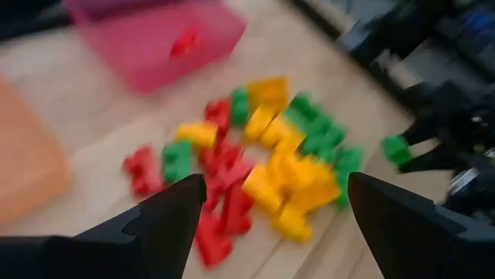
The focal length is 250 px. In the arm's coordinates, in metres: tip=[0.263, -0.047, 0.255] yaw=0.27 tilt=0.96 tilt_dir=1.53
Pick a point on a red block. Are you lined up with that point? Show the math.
Red block: pixel (213, 243)
Where the gripper would land if it went straight down: (175, 254)
Gap right in the image ≈ 0.041 m
Gap up in the image ≈ 0.012 m
Image right, in the arm's axes = (cos(yaw), sin(yaw)) = (cos(0.27), sin(0.27)) = (0.964, 0.267)
Image up, in the arm's axes = (-sin(yaw), cos(yaw)) = (-0.267, 0.964)
Move = gap right × image right + gap up × image up = 0.041 × (0.964, 0.267) + 0.012 × (-0.267, 0.964) = (0.036, 0.023) m
New position = tip + move = (0.263, -0.047) + (0.036, 0.023) = (0.299, -0.024) m
Distance to move = √(0.036² + 0.023²) = 0.043 m
Lined up (within 0.02 m)? 0.043 ≥ 0.02, so no
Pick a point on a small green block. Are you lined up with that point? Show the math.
Small green block: pixel (394, 144)
Where the gripper would land if it went straight down: (175, 254)
Gap right in the image ≈ 0.278 m
Gap up in the image ≈ 0.151 m
Image right, in the arm's axes = (cos(yaw), sin(yaw)) = (cos(0.27), sin(0.27)) = (0.964, 0.267)
Image up, in the arm's axes = (-sin(yaw), cos(yaw)) = (-0.267, 0.964)
Move = gap right × image right + gap up × image up = 0.278 × (0.964, 0.267) + 0.151 × (-0.267, 0.964) = (0.228, 0.220) m
New position = tip + move = (0.263, -0.047) + (0.228, 0.220) = (0.491, 0.173) m
Distance to move = √(0.228² + 0.220²) = 0.317 m
Lined up (within 0.02 m)? 0.317 ≥ 0.02, so no
